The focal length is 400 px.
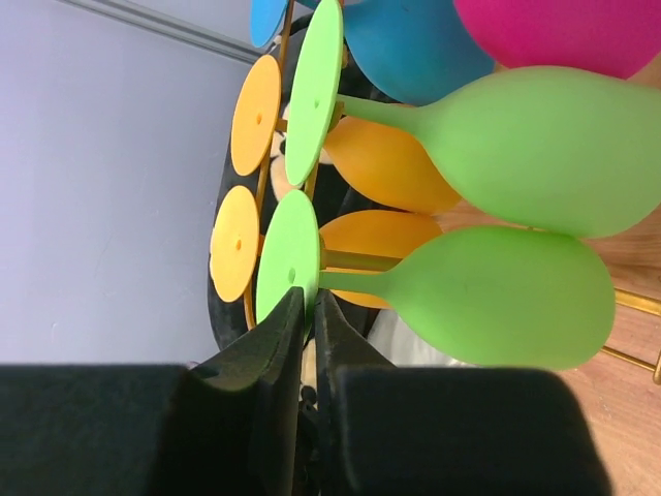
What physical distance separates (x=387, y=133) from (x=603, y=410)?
323 millimetres

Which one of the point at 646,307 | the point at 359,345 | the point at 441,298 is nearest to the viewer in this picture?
the point at 359,345

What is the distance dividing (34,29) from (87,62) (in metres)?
0.086

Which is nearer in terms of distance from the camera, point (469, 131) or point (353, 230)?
point (469, 131)

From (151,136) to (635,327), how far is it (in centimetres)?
81.3

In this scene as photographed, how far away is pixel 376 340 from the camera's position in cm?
63.1

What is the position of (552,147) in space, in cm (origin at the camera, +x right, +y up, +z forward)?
(9.7, 4.3, 17.3)

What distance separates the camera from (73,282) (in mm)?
761

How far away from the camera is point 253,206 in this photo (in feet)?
0.793

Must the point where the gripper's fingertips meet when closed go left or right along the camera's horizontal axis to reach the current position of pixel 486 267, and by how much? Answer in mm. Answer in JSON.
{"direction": "right", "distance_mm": 75}

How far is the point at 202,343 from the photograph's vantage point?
2.932 feet

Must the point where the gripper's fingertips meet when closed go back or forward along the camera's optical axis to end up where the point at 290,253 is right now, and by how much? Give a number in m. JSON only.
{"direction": "forward", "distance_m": 0.019}

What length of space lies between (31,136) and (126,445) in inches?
34.11

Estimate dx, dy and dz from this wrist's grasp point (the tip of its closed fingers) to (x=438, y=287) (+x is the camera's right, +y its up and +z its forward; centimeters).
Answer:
(5.4, 0.2, 2.2)

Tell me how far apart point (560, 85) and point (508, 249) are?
0.077 metres

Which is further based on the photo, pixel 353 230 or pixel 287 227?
pixel 353 230

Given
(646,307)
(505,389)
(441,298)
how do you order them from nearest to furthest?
(505,389), (441,298), (646,307)

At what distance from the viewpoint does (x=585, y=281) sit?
0.173 m

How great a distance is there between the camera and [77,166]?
739mm

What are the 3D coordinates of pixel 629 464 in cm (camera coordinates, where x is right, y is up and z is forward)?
(26.0, -18.9, 34.3)

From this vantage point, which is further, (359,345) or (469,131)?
(469,131)

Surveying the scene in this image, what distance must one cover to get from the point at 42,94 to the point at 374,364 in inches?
33.65

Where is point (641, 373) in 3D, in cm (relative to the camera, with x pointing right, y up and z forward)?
(27.1, -11.0, 34.2)

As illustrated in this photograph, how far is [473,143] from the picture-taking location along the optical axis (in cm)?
17.7

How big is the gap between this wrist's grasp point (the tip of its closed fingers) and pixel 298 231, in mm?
29

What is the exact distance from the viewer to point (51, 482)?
0.028 meters

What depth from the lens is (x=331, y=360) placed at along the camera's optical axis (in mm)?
82
